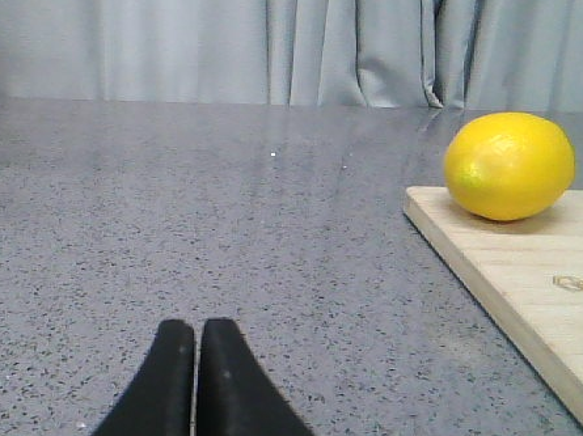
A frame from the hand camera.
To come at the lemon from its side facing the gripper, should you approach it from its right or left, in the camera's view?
Left.

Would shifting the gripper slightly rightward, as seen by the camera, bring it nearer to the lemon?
Yes.

